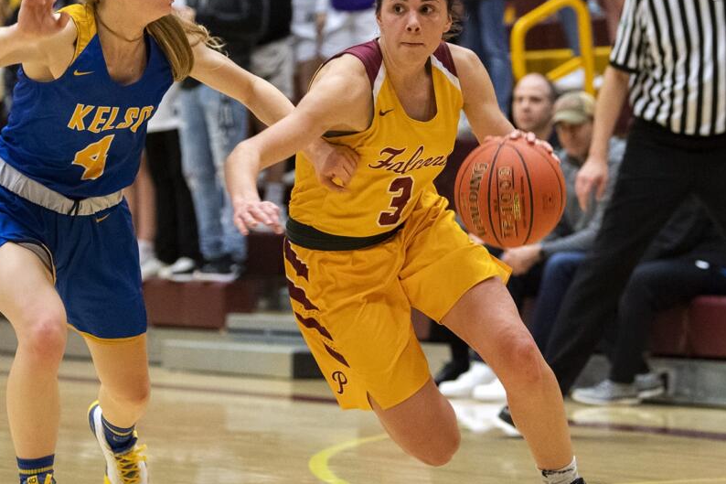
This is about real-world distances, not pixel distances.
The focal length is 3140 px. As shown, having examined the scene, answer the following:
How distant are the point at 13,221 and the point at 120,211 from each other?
0.51m

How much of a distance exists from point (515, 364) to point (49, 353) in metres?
1.22

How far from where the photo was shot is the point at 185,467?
11.0 meters

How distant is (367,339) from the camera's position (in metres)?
8.59

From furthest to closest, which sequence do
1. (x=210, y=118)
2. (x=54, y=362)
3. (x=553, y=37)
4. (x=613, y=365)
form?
(x=553, y=37) > (x=210, y=118) > (x=613, y=365) > (x=54, y=362)

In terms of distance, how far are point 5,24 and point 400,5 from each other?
11624 millimetres

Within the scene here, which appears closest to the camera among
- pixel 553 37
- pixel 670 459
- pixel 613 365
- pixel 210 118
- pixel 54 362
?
pixel 54 362

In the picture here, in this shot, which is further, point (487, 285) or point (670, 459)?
point (670, 459)

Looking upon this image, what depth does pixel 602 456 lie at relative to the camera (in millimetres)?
11607

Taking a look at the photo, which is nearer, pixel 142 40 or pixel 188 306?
pixel 142 40

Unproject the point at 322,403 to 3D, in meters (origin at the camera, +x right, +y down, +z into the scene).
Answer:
(-0.20, 0.79, 15.34)

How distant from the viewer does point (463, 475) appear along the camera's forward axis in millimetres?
10698

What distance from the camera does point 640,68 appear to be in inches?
492

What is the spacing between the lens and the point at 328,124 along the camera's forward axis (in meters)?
7.99

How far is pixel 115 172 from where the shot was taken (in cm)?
850

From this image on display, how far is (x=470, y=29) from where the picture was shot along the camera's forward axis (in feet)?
60.6

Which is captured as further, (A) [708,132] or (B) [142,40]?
(A) [708,132]

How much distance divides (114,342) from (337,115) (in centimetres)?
102

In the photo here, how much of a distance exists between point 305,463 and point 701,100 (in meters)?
2.17

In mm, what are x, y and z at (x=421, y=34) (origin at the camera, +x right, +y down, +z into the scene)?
(151, -539, 8159)

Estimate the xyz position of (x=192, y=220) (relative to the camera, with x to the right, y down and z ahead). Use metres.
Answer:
(-1.05, -0.13, 19.26)

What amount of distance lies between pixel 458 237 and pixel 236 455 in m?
3.06

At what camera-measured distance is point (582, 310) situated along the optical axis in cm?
1226
